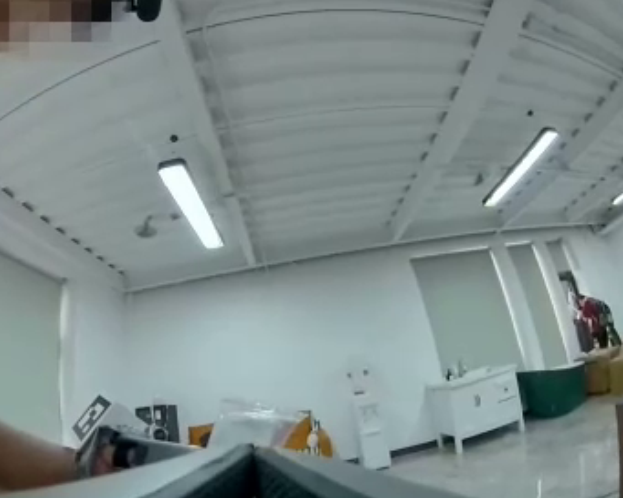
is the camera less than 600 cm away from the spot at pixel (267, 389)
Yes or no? Yes.
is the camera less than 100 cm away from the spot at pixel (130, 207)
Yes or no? No.
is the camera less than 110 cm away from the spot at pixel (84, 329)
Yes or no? No.
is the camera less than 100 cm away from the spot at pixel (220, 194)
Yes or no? No.
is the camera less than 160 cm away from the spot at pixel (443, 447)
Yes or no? No.
